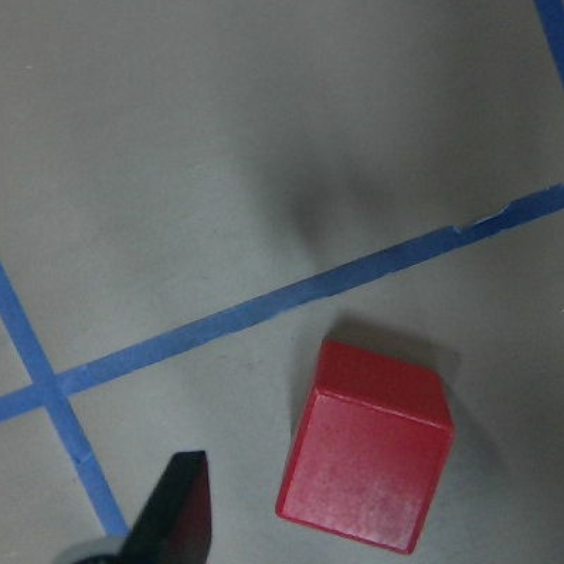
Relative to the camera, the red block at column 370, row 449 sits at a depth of twenty-two centimetres.
